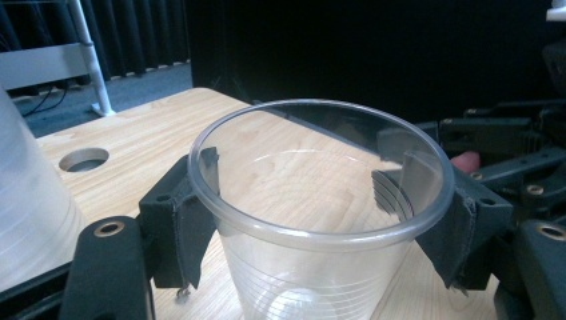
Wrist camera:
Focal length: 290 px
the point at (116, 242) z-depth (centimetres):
6.4
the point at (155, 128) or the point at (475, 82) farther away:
point at (475, 82)
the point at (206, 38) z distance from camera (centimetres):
133.3
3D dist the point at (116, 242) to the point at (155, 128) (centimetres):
37.5
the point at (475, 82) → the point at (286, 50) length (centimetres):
75.2
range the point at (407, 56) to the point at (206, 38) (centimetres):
87.9
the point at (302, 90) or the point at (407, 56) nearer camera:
point at (407, 56)
